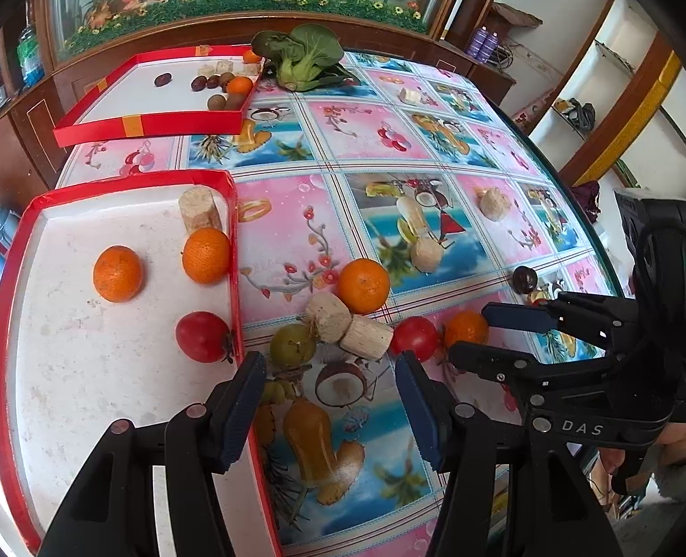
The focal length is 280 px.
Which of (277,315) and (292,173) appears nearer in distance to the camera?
(277,315)

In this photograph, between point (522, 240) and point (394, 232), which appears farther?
point (522, 240)

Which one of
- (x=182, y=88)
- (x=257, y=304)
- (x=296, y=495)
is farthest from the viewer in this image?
(x=182, y=88)

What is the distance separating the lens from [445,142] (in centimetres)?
34.2

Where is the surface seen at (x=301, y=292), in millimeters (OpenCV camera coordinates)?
(-29, 10, 191)

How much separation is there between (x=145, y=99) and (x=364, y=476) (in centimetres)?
47.4

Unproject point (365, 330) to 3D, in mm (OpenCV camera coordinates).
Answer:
(14, 31, 165)

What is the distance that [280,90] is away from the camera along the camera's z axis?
31.7cm

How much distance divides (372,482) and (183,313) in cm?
16.4

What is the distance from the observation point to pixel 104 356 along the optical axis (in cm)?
12.5

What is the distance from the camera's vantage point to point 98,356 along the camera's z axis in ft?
0.403

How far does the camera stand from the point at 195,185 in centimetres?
18.9

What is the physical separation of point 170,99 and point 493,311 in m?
0.425

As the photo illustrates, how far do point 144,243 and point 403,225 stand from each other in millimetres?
217

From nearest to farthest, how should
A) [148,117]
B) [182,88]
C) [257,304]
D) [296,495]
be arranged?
[296,495], [257,304], [148,117], [182,88]

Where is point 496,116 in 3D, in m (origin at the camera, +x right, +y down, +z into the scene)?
(0.356, -0.371, 0.488)

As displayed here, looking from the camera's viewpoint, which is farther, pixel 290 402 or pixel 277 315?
pixel 277 315

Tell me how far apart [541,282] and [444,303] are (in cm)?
16.0

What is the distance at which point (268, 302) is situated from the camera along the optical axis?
0.183 m

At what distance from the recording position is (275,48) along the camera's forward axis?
0.844 ft

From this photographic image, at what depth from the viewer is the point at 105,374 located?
120 millimetres

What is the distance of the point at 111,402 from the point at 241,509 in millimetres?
103

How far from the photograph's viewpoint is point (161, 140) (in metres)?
0.228
